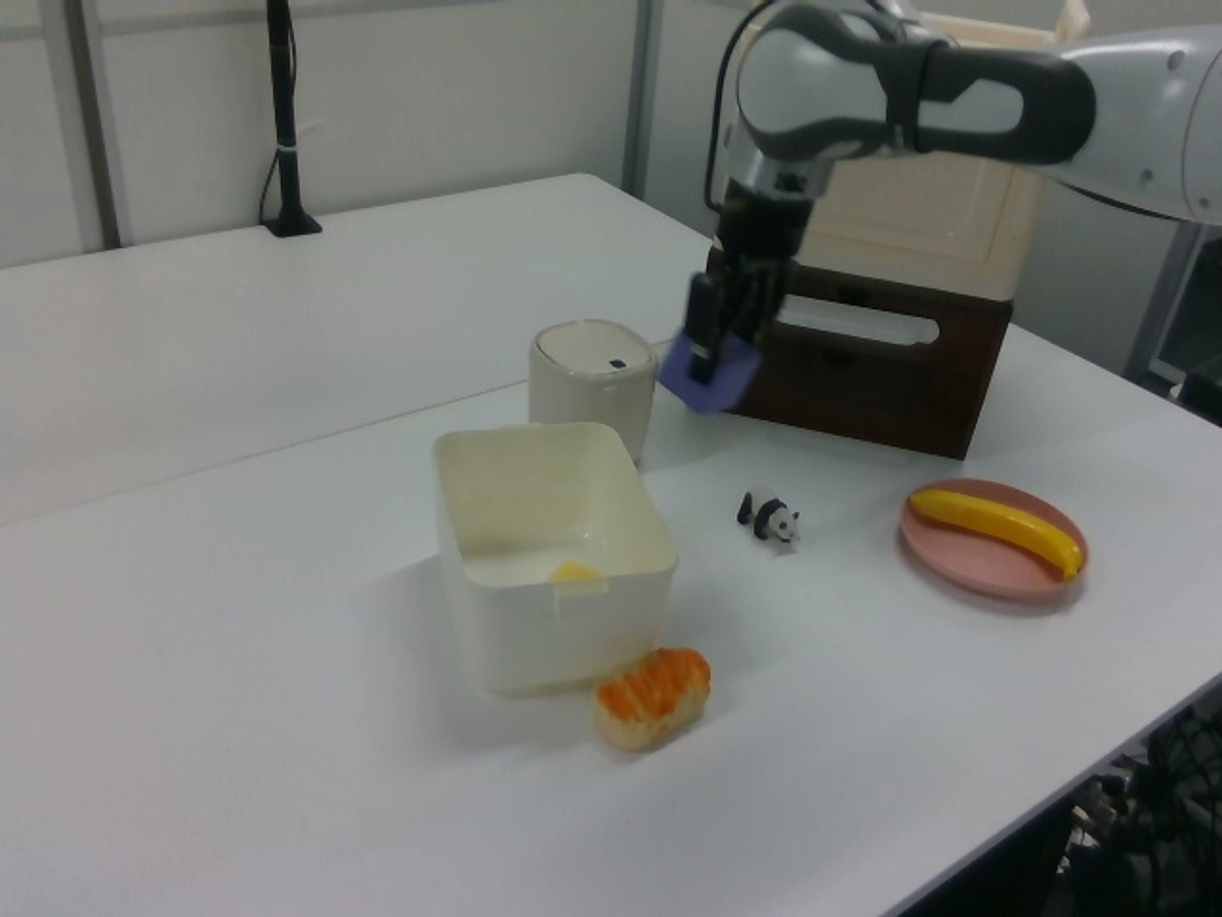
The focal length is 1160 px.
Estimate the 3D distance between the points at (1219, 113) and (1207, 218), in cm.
6.4
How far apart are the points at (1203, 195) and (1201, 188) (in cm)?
0.5
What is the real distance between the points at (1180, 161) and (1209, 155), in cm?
1.6
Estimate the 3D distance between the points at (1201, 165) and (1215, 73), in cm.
4.8
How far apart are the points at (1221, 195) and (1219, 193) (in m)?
0.002
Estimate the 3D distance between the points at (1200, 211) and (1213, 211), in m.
0.008
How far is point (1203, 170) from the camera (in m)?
0.631
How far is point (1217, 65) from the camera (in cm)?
62.4
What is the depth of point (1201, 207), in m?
0.649
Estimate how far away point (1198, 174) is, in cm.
63.5
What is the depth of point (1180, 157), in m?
0.638
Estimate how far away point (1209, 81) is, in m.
0.623
